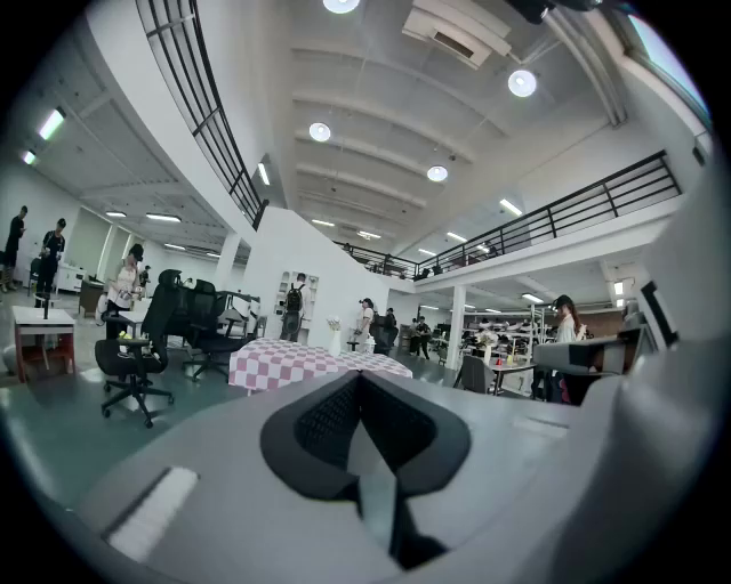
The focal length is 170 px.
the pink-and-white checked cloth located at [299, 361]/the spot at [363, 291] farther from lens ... spot at [363, 291]
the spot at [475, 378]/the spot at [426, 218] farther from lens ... spot at [426, 218]
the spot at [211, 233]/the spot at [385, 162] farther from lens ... spot at [385, 162]
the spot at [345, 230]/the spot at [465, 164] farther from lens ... spot at [345, 230]
